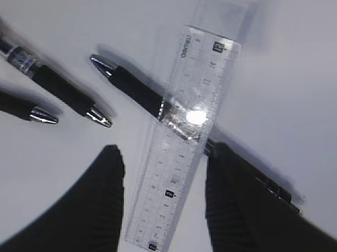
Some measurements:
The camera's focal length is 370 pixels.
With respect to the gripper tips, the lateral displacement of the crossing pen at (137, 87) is 1.2 centimetres to the left.
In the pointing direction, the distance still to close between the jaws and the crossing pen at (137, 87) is 8.7 centimetres.
